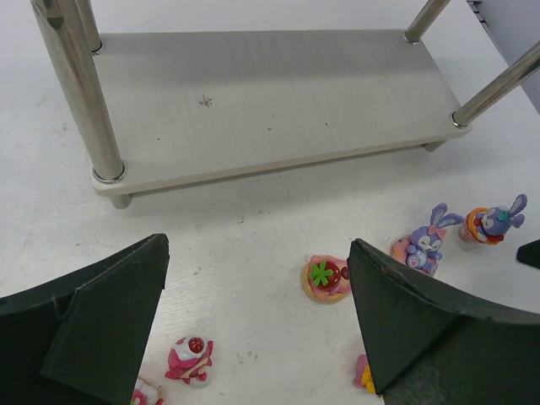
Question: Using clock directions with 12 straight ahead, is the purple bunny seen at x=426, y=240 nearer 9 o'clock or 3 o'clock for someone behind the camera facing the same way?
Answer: 3 o'clock

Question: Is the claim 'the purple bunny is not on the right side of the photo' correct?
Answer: no

